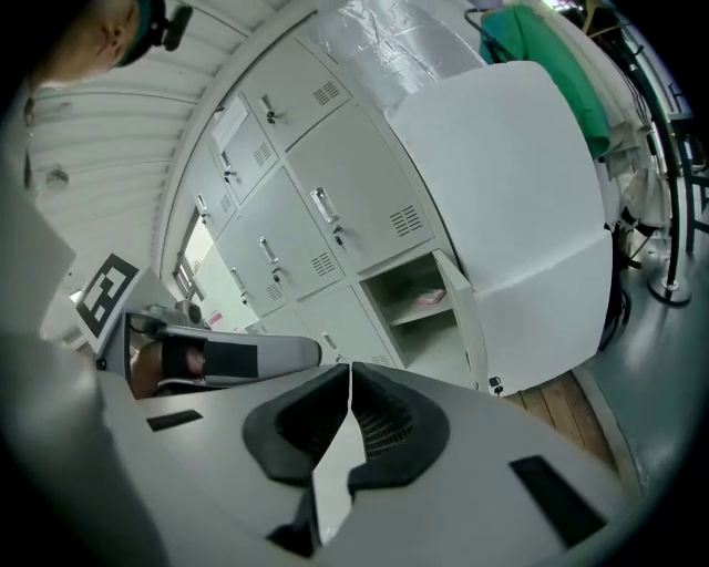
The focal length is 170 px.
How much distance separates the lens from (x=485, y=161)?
263 millimetres

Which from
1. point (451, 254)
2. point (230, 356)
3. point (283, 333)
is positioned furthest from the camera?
point (283, 333)

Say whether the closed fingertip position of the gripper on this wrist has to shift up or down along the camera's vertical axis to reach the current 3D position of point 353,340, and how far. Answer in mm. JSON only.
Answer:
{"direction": "down", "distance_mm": 189}

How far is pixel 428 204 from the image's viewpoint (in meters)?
0.386

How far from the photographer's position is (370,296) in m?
0.555

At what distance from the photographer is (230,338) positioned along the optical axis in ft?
0.263

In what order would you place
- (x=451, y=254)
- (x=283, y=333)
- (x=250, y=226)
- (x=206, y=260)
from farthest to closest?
(x=206, y=260), (x=283, y=333), (x=250, y=226), (x=451, y=254)

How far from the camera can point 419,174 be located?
1.204 ft

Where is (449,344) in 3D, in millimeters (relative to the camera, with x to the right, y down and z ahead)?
(395, 268, 603)

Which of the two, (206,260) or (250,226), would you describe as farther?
(206,260)

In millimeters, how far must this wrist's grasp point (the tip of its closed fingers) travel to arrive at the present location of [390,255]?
391

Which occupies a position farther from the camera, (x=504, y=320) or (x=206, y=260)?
(x=206, y=260)

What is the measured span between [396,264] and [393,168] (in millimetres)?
259

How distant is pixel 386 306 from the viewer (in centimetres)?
69.5

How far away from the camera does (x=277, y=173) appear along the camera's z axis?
1.551 ft

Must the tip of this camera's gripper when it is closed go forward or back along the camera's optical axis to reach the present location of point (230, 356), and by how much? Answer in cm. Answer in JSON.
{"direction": "back", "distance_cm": 3.0}

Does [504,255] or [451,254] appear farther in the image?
[451,254]

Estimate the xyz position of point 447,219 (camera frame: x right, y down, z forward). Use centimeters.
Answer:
(22.9, -14.5, 36.2)

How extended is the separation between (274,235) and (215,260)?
7.014 feet

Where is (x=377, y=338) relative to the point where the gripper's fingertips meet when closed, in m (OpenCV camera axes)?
(0.098, 0.166, 0.492)

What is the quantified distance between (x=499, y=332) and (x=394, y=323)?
34.7 cm

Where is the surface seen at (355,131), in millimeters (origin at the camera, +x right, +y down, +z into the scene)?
(6, -399, 362)

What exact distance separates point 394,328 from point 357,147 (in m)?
0.633

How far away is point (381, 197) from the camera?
0.413 m

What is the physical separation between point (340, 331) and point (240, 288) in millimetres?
546

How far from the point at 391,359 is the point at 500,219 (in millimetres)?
584

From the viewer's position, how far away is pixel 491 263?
1.119 feet
